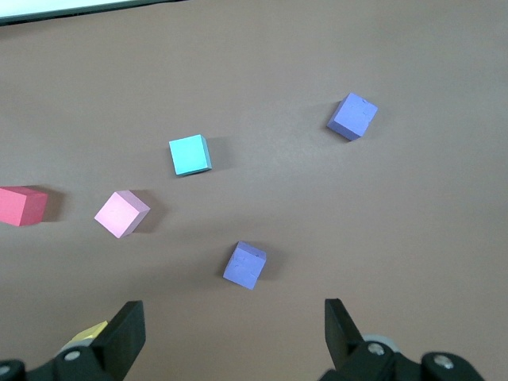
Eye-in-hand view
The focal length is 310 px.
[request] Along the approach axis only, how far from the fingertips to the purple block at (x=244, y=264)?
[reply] 38.6 centimeters
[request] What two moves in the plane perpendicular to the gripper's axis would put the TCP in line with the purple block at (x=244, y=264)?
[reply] 0.6 centimeters left, then 11.9 centimeters down
